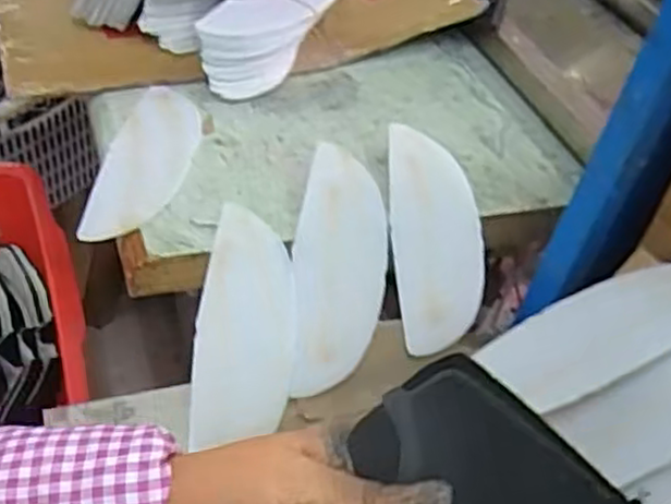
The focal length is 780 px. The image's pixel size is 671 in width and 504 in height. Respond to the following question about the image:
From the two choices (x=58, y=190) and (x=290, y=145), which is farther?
(x=58, y=190)

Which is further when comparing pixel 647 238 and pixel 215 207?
pixel 215 207

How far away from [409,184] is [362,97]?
0.519ft

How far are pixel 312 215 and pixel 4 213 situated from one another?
0.449m

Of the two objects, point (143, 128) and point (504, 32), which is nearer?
point (143, 128)

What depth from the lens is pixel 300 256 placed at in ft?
2.006

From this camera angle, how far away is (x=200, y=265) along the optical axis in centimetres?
59.7

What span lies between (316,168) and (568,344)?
0.805 ft

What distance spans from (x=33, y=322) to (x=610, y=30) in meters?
0.704

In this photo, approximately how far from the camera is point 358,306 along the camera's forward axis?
1.967 feet

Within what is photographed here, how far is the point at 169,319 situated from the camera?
147.7 cm

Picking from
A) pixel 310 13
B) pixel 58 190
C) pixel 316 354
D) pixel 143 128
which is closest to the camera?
pixel 316 354

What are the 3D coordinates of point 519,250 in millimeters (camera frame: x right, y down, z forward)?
(152, 1, 702)

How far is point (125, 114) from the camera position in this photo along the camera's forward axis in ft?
2.356

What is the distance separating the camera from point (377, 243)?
60.9 centimetres

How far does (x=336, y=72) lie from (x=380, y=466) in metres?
0.567

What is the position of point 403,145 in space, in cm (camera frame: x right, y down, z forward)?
(5.3, -8.6, 68.1)

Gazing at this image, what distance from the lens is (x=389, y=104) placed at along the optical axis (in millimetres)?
769

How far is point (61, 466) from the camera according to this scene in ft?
1.008

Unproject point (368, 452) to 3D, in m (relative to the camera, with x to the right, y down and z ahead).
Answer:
(0.013, 0.080, 0.312)

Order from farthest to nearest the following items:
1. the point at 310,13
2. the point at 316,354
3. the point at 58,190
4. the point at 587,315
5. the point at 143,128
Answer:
the point at 58,190 → the point at 310,13 → the point at 143,128 → the point at 316,354 → the point at 587,315

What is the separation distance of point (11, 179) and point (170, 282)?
0.370m

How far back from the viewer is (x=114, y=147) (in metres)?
0.687
